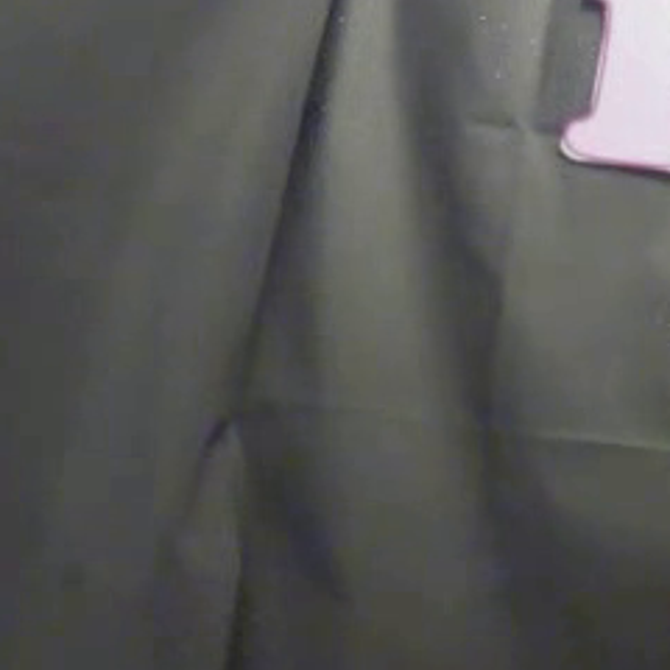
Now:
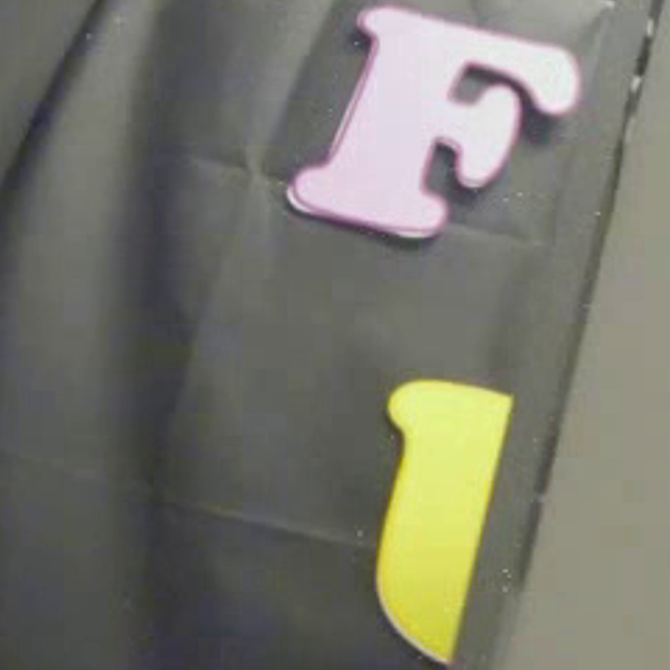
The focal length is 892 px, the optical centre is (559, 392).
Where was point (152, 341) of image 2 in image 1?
[464, 291]
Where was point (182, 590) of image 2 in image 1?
[525, 511]
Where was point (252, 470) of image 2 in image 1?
[577, 395]
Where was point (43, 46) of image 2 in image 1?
[293, 41]
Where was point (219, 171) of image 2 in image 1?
[493, 134]
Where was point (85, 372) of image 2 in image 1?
[404, 326]
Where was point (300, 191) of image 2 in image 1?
[571, 143]
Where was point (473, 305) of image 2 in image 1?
out of view
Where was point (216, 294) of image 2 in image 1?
[516, 243]
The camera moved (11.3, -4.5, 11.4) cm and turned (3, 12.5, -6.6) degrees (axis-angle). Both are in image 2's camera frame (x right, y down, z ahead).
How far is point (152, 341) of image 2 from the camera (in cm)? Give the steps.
Same point in image 1: (464, 291)
Lens distortion: too large to triangulate
Depth by eye: about 88.2 cm
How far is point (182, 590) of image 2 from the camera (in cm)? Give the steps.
Same point in image 1: (525, 511)
Lens distortion: too large to triangulate
Depth by eye: about 82.9 cm
